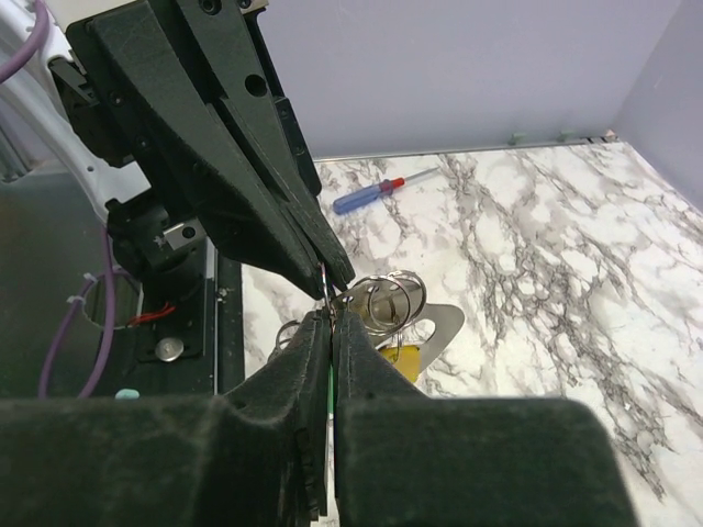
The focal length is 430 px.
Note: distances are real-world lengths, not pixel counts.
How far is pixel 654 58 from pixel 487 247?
483mm

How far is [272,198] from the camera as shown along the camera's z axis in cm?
15.2

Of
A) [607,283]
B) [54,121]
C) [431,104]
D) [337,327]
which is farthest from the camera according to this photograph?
[431,104]

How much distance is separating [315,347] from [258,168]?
3.01 inches

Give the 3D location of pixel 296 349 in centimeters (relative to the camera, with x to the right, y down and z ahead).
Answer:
(-1.4, 2.0, 10.6)

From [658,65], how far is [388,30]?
1.567 ft

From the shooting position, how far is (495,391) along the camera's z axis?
461 millimetres

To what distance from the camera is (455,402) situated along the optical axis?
0.033 metres

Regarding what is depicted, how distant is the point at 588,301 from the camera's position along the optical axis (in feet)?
1.788

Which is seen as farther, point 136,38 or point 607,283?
point 607,283

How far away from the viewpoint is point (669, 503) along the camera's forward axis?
1.293 feet

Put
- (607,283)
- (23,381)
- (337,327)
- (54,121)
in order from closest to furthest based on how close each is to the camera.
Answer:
(337,327)
(54,121)
(23,381)
(607,283)

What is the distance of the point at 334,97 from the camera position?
686mm

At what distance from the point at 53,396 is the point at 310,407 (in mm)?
466

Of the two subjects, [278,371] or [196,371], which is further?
[196,371]

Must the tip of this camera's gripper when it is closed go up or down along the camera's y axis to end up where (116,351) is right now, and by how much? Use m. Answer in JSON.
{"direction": "down", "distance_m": 0.074}

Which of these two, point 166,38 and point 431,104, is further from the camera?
point 431,104

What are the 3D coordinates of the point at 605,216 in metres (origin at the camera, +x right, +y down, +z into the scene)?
(0.383, -0.076, 0.652)

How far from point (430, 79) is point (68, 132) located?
1.713 feet

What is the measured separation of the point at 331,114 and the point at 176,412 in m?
0.722

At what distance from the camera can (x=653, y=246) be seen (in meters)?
0.615

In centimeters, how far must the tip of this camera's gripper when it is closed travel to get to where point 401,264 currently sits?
42.8

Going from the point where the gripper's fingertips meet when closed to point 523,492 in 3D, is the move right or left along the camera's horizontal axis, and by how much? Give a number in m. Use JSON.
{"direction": "right", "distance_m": 0.017}

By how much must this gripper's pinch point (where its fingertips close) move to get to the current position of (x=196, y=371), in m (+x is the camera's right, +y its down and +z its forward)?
(-0.164, 0.093, 0.309)

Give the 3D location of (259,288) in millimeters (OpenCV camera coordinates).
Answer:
(-118, 27, 535)

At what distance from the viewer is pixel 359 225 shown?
612 mm

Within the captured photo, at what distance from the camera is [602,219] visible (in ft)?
2.125
